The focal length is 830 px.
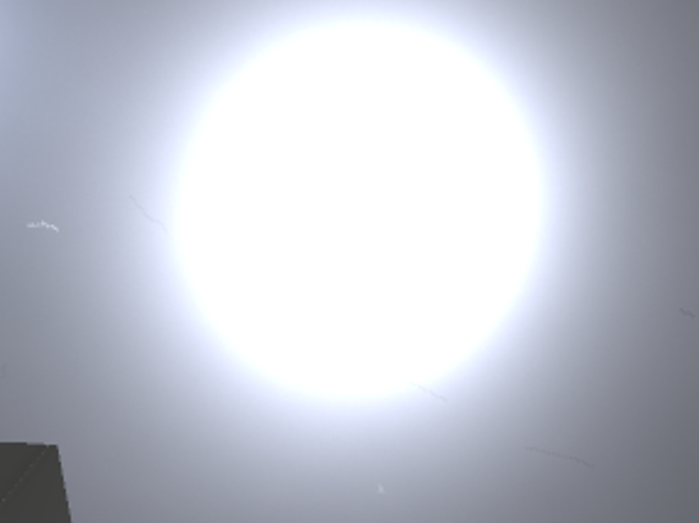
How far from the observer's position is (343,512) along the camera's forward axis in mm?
188

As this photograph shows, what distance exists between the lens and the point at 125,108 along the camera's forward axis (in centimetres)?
15.9

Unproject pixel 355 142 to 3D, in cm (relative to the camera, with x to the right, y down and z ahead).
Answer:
(0.1, -2.2, 15.5)

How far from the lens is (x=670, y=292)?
0.16 m

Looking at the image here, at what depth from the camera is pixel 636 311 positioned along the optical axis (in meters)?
0.16

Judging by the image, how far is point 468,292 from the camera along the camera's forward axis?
0.16m

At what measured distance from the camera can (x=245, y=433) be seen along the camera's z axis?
0.601ft

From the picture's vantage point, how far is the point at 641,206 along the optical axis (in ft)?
0.49

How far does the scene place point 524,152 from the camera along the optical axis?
0.15 metres

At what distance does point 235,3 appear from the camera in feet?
0.49
